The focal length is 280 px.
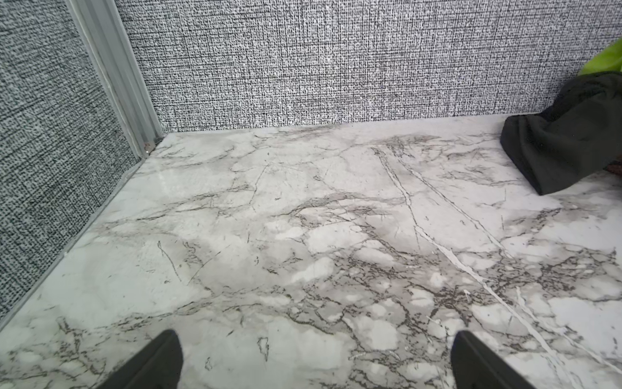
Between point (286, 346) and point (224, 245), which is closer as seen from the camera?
point (286, 346)

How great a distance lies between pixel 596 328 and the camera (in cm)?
19.6

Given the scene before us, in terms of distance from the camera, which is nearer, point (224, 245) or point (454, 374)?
point (454, 374)

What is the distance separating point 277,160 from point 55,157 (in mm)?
272

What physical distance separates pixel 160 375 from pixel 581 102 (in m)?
0.446

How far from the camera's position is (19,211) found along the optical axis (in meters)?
0.305

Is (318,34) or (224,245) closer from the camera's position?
(224,245)

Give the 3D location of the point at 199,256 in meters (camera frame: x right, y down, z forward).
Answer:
(-0.101, 0.052, 0.261)

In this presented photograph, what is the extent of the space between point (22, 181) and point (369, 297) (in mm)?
381

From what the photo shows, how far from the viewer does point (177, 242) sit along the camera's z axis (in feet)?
0.905

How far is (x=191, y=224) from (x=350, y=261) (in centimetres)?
16.6

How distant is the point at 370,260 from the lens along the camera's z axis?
0.247m

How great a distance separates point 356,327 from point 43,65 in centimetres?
44.6

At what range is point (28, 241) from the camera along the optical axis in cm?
31.3

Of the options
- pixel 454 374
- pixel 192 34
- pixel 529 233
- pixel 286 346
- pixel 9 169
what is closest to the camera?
pixel 454 374

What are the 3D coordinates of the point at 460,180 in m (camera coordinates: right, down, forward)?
(0.173, -0.015, 0.325)

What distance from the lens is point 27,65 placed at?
1.047 feet

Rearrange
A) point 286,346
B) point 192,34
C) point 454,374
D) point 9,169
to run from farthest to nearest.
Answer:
point 192,34, point 9,169, point 286,346, point 454,374

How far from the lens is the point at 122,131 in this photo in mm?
467

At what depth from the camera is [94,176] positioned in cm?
40.6

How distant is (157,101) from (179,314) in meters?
0.406

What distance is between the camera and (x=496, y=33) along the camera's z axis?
445 mm

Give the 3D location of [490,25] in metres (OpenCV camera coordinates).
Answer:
(0.287, -0.253, 0.439)
